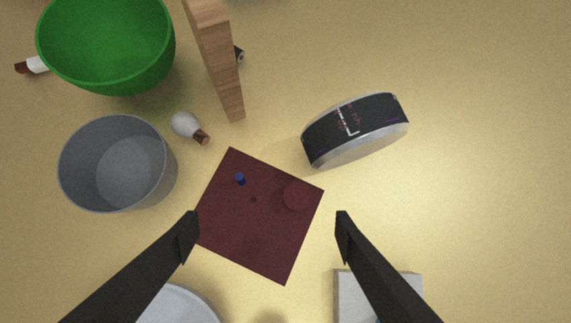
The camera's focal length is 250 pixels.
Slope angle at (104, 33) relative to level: 57°
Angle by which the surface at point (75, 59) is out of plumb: 26°
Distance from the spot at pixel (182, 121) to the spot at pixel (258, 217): 11 cm
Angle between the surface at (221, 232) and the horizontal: 0°
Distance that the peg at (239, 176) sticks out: 3 cm
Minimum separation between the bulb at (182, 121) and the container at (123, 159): 1 cm
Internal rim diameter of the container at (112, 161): 8 cm
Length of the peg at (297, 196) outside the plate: 2 cm
